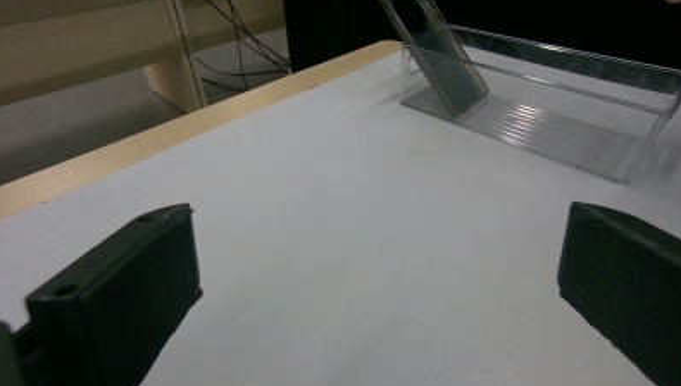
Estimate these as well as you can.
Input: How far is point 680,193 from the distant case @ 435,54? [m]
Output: My estimate is 0.254m.
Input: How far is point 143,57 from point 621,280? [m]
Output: My estimate is 1.739m.
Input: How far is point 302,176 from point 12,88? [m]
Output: My estimate is 1.453m.
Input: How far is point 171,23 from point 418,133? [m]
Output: My estimate is 1.474m.
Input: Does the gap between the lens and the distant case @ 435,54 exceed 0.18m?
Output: Yes.
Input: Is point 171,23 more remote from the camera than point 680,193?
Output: Yes.
